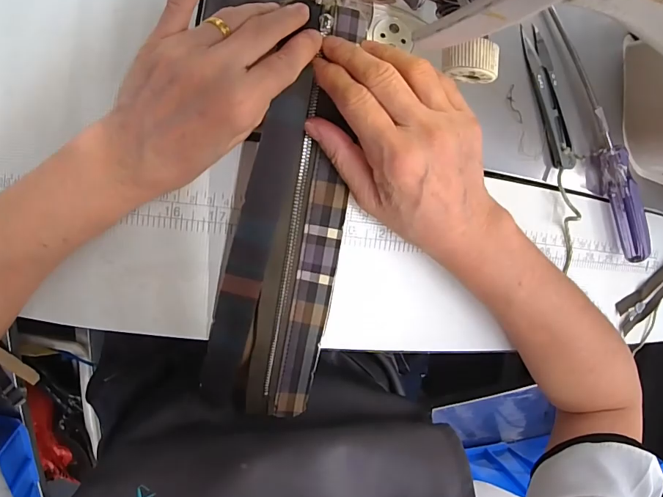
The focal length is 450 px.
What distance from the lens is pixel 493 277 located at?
0.840ft

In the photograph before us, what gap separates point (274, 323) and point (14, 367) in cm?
43.9

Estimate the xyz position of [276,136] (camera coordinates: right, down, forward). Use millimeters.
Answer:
(-27, -58, 226)

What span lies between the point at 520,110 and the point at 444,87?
8.5 centimetres

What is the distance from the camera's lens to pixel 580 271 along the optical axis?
1.062ft

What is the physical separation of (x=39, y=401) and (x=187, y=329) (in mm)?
770

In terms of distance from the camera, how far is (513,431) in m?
0.672

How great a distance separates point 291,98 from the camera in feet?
0.737

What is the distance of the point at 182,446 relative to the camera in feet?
0.756

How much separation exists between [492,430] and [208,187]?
631mm

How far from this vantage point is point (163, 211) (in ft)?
0.791

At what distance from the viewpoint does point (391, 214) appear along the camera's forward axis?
241 mm

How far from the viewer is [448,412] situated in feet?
2.127

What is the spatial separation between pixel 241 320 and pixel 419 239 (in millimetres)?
112

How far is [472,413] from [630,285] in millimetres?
384

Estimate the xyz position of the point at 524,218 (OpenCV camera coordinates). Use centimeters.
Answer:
(13.9, -2.0, 30.3)

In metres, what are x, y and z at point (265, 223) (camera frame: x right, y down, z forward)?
(-0.036, -0.013, 0.243)

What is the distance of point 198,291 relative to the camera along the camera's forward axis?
25.3 centimetres
